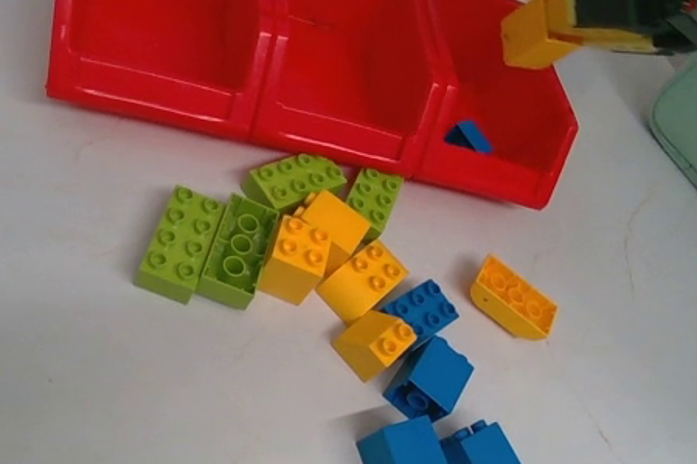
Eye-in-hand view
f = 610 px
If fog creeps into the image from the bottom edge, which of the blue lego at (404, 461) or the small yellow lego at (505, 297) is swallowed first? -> The blue lego
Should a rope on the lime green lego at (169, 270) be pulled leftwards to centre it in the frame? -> No
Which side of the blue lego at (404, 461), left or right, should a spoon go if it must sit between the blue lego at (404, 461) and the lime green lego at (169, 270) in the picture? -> Left
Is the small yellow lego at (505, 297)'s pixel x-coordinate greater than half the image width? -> Yes
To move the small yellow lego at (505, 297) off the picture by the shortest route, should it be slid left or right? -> Right
